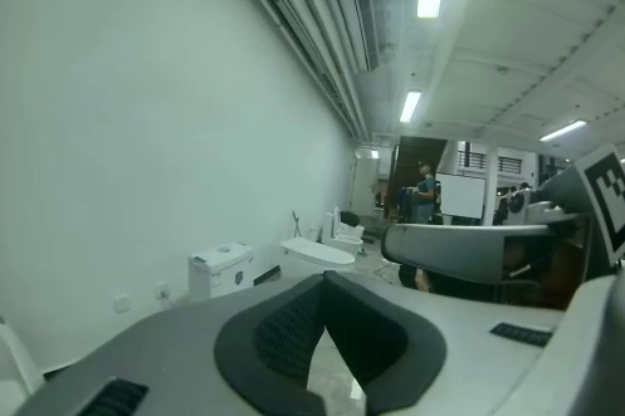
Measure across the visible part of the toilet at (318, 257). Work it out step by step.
Real size ≈ 64.1 cm
Opposite edges: (282, 257), (353, 257)
Apparent size = 353 − 282 = 71 px
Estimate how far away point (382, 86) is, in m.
2.86
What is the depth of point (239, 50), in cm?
114.0
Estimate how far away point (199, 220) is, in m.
1.06
